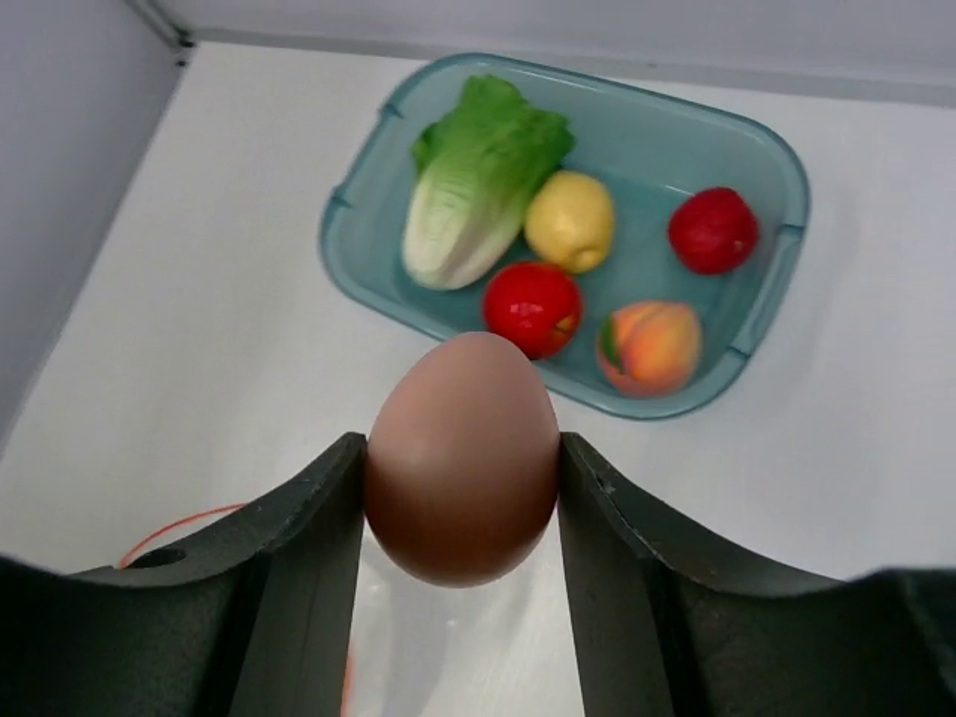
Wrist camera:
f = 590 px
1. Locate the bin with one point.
777,284
